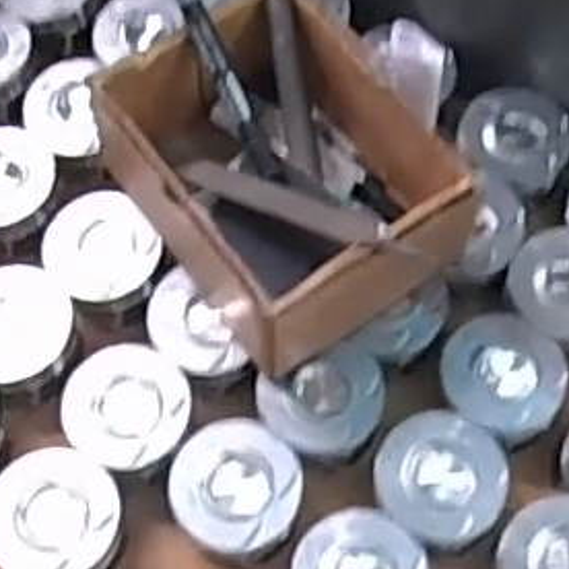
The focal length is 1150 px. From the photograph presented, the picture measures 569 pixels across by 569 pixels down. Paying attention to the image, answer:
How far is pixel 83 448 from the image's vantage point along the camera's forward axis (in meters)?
0.675

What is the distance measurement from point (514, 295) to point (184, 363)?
21.3 centimetres

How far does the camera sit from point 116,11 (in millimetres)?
828

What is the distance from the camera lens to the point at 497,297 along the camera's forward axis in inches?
29.68

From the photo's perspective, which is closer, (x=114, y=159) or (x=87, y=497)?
(x=87, y=497)

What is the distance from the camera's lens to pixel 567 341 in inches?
28.53

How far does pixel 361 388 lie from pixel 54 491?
190 millimetres

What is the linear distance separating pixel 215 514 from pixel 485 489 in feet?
0.511

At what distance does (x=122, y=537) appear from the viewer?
26.92 inches

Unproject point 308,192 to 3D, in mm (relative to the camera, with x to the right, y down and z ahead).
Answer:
(14, -55, 693)

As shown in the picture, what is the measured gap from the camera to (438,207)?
2.137 feet

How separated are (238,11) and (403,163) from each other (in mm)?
145

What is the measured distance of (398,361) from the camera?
728mm

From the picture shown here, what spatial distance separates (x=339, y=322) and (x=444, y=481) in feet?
0.360

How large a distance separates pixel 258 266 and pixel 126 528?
176mm

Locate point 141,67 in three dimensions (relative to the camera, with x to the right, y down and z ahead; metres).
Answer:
(-0.086, -0.130, 0.685)

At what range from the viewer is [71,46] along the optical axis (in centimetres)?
84.8

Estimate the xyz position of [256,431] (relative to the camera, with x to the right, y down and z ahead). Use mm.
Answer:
(-17, 88, 694)

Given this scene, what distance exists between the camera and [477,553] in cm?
69.4
